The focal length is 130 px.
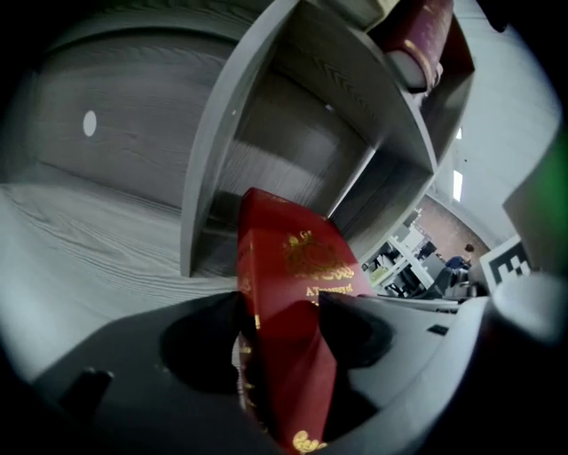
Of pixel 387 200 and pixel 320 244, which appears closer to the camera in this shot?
pixel 320 244

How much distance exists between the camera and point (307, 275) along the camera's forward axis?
113mm

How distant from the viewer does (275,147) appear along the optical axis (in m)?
0.198

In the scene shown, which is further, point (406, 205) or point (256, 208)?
point (406, 205)

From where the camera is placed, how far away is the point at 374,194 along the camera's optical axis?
0.209 metres

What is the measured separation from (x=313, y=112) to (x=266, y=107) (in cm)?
7.4

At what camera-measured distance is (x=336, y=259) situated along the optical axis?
0.141m

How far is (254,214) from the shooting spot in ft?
0.411

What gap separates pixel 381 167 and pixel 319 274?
0.230m

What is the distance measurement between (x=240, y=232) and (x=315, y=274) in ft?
0.266

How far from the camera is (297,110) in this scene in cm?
16.6

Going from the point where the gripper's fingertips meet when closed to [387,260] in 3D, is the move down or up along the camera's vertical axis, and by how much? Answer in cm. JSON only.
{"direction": "down", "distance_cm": 59.8}

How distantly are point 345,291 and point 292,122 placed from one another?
24.0 cm

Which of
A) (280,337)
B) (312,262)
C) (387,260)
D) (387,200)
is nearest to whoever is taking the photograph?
(280,337)

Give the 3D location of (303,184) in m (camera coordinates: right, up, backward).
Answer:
(0.038, 0.082, -0.247)

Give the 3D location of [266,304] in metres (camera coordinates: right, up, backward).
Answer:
(-0.012, -0.054, -0.087)

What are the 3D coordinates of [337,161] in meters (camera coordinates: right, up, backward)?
(0.105, 0.127, -0.232)

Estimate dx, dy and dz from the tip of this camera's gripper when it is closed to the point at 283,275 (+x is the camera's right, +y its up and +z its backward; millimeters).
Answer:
(-8, 15, 6)

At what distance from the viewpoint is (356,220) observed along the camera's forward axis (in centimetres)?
23.4

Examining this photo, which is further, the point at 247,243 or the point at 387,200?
the point at 387,200

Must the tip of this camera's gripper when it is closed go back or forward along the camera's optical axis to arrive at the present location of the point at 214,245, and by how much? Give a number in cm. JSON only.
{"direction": "forward", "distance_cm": 8.1}

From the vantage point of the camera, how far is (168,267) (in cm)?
12.9

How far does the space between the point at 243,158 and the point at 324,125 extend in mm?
145

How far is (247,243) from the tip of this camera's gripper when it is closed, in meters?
0.055

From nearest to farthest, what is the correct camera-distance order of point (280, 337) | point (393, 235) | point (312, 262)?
point (280, 337), point (312, 262), point (393, 235)

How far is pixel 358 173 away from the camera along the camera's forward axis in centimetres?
25.1
